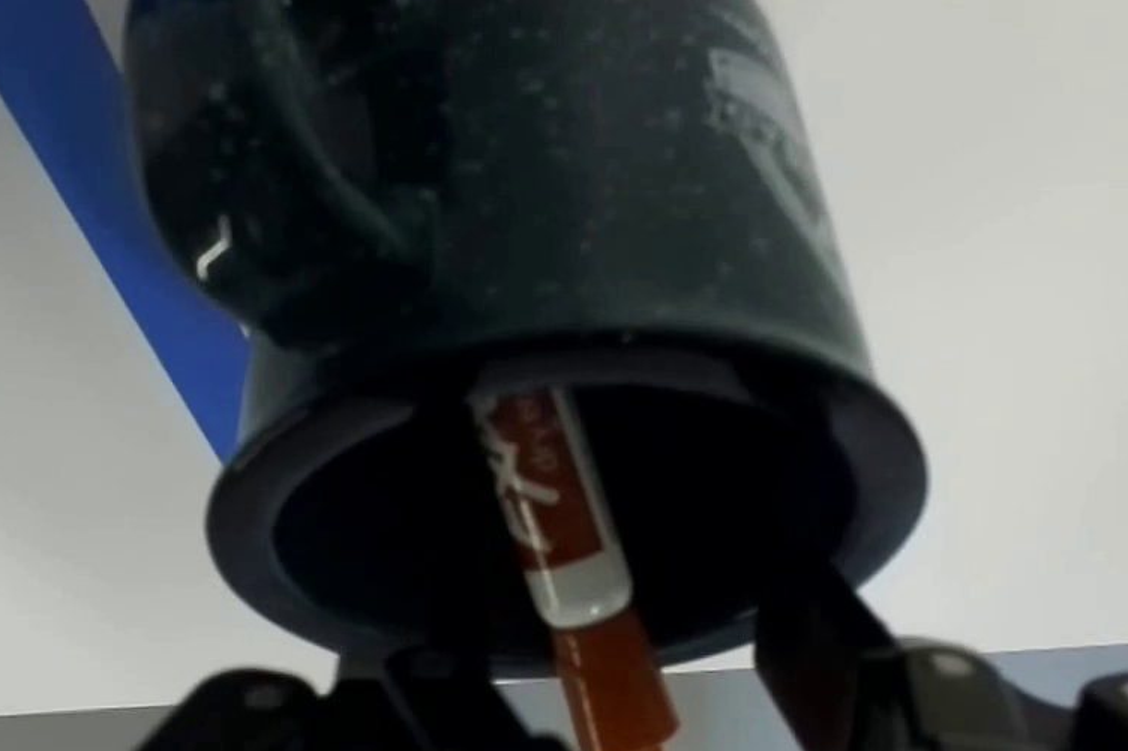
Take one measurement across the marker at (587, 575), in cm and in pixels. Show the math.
Real span ~ 1.6 cm
Endpoints: (531, 594), (625, 563)
Span in pixels = sqrt((625 - 531)**2 + (594 - 563)**2) = 99 px
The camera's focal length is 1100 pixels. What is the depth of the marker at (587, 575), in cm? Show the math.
Depth = focal length * real span / span in pixels = 1100 * 1.6 / 99 = 17.8 cm
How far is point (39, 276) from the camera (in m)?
0.24
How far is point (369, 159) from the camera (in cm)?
14.7
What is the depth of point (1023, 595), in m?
0.38
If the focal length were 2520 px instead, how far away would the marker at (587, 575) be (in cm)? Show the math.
Depth = focal length * real span / span in pixels = 2520 * 1.6 / 99 = 40.7 cm
